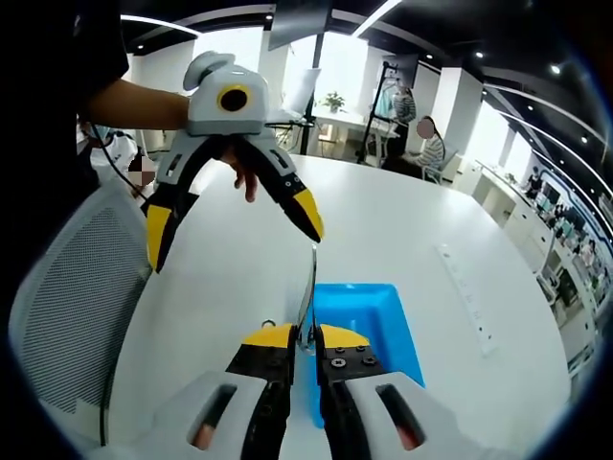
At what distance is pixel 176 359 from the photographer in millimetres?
172

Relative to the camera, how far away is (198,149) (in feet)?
0.497

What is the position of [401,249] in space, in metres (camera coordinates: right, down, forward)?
(0.198, 0.032, 0.396)

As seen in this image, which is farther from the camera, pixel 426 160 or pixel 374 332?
pixel 426 160

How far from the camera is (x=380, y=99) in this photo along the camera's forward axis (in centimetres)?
148.4

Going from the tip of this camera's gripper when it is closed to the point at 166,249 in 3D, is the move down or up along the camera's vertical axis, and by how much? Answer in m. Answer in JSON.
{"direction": "up", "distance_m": 0.050}

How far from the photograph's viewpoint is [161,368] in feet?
0.511

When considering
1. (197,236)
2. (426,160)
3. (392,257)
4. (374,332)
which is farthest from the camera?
(426,160)

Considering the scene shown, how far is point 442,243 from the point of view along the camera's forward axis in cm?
43.7

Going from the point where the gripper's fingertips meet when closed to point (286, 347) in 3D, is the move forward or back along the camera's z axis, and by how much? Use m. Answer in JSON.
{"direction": "back", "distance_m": 0.044}

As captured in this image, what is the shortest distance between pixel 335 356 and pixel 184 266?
29.5 cm

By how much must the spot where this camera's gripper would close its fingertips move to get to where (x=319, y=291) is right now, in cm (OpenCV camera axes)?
(1.0, 0.8, 11.4)

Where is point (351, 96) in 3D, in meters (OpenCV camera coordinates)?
(0.818, -2.568, 3.074)

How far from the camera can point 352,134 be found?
260.5cm

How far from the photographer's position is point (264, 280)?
11.53 inches

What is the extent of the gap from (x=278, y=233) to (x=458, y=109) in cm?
436.6

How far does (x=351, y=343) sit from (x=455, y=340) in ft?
0.982

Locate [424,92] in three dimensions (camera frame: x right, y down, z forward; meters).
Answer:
(2.350, -2.855, 2.818)

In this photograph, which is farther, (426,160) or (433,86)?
(433,86)

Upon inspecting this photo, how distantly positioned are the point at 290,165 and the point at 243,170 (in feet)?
0.224

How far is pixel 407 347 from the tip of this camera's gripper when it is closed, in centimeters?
14.9

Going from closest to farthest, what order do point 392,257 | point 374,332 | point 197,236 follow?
point 374,332, point 197,236, point 392,257

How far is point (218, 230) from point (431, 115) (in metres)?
4.598

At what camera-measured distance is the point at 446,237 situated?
46.7cm

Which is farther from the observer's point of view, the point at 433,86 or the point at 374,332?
the point at 433,86

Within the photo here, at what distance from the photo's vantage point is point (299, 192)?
0.185 metres

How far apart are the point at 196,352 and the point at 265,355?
189 mm
